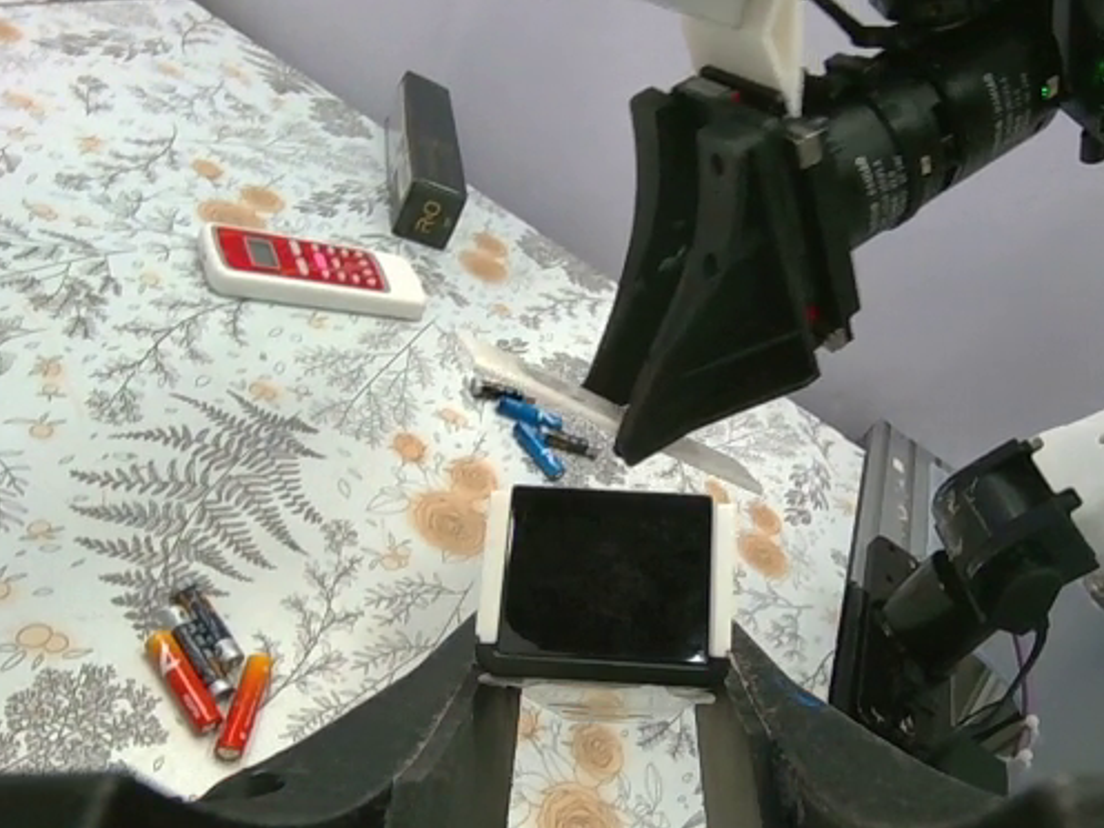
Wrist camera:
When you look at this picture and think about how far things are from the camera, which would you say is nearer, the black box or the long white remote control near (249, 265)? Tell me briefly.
Closer: the long white remote control

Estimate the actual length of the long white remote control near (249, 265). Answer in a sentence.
It's about 13.2 cm long.

